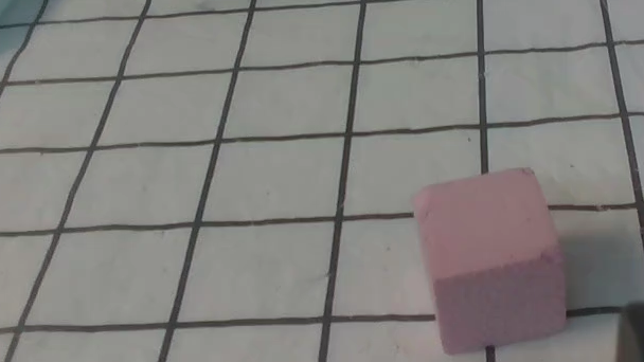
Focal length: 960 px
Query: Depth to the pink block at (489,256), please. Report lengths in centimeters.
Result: 24.6 cm
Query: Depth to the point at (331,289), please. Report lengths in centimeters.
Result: 29.6 cm
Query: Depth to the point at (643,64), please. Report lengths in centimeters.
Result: 33.7 cm
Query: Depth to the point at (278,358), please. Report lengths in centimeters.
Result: 28.3 cm
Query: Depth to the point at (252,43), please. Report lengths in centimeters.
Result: 39.1 cm
